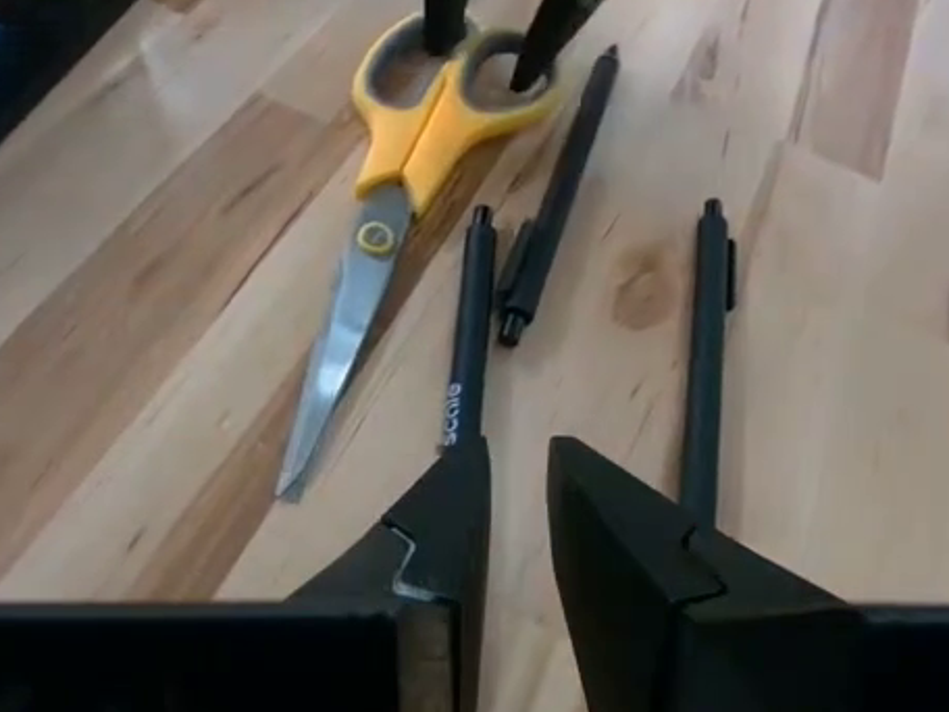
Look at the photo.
Gripper needs to face the scissors. What's the shift across and up/down in m? Round it. Answer in a sentence.
You point straight at the scissors after moving 0.02 m to the left and 0.05 m up.
what's the side-to-side gap from the fingers to the dark pen at pixel (471, 319)
Use m. Round it. Answer in a sentence.
Measured left/right from the fingertips, the dark pen at pixel (471, 319) sits 0.01 m to the left.
How deep is the scissors relative to the fingertips, in the gripper's pointing direction in m? Round it. Answer in a sentence.
For the fingertips to be even with the scissors, the arm must advance 0.14 m.
